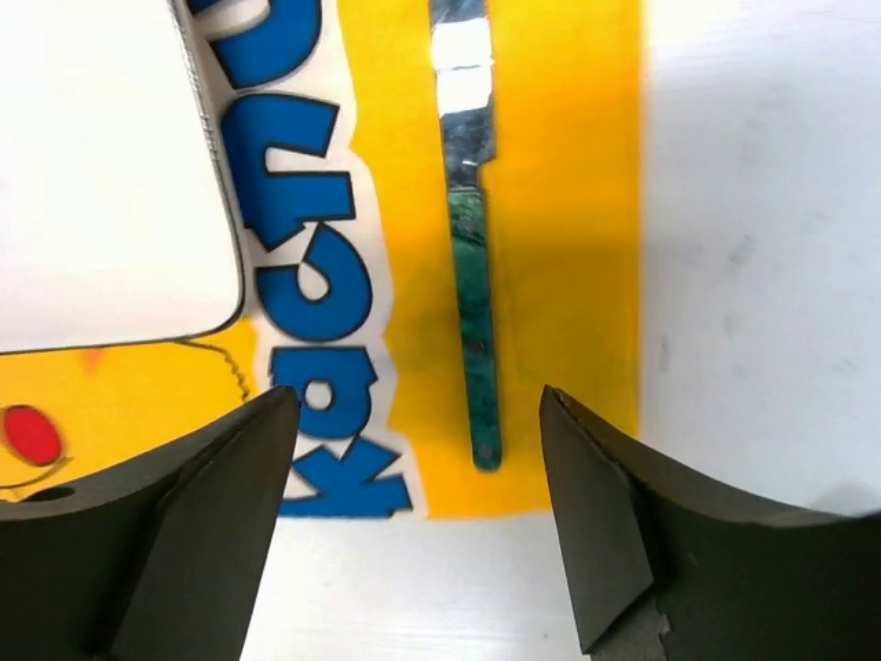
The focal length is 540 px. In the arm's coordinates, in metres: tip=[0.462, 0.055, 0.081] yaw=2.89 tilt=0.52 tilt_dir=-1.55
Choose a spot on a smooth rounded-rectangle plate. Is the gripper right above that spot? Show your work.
Smooth rounded-rectangle plate: pixel (120, 244)
Spot straight below the gripper: (449, 321)
Error right in the picture ≈ -0.120 m
Error up in the picture ≈ 0.029 m
Picture right, in the arm's axes = (cos(yaw), sin(yaw)) = (cos(2.89), sin(2.89)) = (-0.969, 0.249)
Picture up, in the arm's axes = (-sin(yaw), cos(yaw)) = (-0.249, -0.969)
Move = error right · picture right + error up · picture up = -0.120 · (-0.969, 0.249) + 0.029 · (-0.249, -0.969) = (0.109, -0.058) m
Target = tip + move = (0.462, 0.055) + (0.109, -0.058) = (0.571, -0.003) m
Distance to move = √(0.109² + (-0.058)²) = 0.123 m
Lined up (within 0.02 m)? 0.123 ≥ 0.02, so no
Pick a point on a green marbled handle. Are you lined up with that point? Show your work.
Green marbled handle: pixel (465, 200)
Spot straight below the gripper: (449, 321)
Error right in the picture ≈ 0.006 m
Error up in the picture ≈ 0.046 m
Picture right, in the arm's axes = (cos(yaw), sin(yaw)) = (cos(2.89), sin(2.89)) = (-0.969, 0.249)
Picture up, in the arm's axes = (-sin(yaw), cos(yaw)) = (-0.249, -0.969)
Move = error right · picture right + error up · picture up = 0.006 · (-0.969, 0.249) + 0.046 · (-0.249, -0.969) = (-0.017, -0.043) m
Target = tip + move = (0.462, 0.055) + (-0.017, -0.043) = (0.445, 0.012) m
Distance to move = √((-0.017)² + (-0.043)²) = 0.046 m
Lined up (within 0.02 m)? 0.046 ≥ 0.02, so no
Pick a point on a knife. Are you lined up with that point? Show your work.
Knife: pixel (460, 24)
Spot straight below the gripper: (449, 321)
Error right in the picture ≈ 0.003 m
Error up in the picture ≈ 0.100 m
Picture right, in the arm's axes = (cos(yaw), sin(yaw)) = (cos(2.89), sin(2.89)) = (-0.969, 0.249)
Picture up, in the arm's axes = (-sin(yaw), cos(yaw)) = (-0.249, -0.969)
Move = error right · picture right + error up · picture up = 0.003 · (-0.969, 0.249) + 0.100 · (-0.249, -0.969) = (-0.028, -0.096) m
Target = tip + move = (0.462, 0.055) + (-0.028, -0.096) = (0.434, -0.041) m
Distance to move = √((-0.028)² + (-0.096)²) = 0.100 m
Lined up (within 0.02 m)? 0.100 ≥ 0.02, so no
